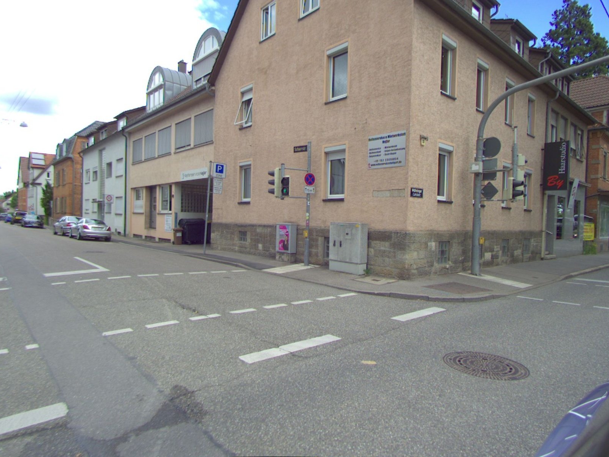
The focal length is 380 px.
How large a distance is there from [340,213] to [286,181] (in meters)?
2.73

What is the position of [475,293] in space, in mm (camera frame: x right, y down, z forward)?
(3693, 1350, 8496)

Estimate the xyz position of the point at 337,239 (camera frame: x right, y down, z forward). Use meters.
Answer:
(0.96, 0.31, 11.11)

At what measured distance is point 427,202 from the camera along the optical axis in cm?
1070

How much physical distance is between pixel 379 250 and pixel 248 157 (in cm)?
714

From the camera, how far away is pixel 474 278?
1096cm

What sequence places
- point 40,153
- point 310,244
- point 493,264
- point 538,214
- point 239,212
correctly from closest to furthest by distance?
1. point 310,244
2. point 493,264
3. point 239,212
4. point 538,214
5. point 40,153

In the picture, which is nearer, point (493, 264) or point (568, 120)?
point (493, 264)

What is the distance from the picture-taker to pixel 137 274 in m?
9.35

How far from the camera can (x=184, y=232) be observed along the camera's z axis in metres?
21.1

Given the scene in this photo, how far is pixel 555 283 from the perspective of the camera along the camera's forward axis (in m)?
11.4

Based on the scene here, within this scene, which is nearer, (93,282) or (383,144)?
(93,282)

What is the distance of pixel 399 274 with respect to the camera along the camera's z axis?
1019 cm

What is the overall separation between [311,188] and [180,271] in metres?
4.76

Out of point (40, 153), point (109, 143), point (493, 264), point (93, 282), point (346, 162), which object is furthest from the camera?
point (40, 153)

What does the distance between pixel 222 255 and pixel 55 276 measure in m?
6.46

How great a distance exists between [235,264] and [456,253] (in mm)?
7042

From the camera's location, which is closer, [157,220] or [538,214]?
[538,214]

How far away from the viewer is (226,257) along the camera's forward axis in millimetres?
13792

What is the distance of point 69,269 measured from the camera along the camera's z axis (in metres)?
9.67

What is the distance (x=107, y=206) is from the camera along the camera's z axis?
30.4 m

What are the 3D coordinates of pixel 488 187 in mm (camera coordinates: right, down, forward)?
(5473, -1166, 11708)

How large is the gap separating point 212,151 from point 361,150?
9.12 metres
